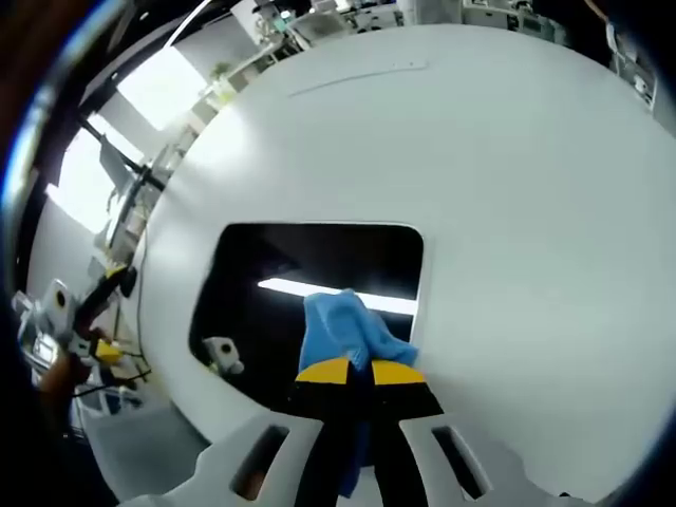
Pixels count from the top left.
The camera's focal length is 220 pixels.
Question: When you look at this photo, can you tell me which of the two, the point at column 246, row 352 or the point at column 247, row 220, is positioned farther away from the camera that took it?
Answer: The point at column 247, row 220 is more distant.

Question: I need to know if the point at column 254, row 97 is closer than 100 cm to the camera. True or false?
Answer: True

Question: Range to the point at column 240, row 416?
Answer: The camera is 14.7 cm from the point at column 240, row 416.

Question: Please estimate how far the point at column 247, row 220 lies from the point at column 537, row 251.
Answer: Straight line: 28.1 cm.

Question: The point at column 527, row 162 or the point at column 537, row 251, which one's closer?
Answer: Going with the point at column 537, row 251.

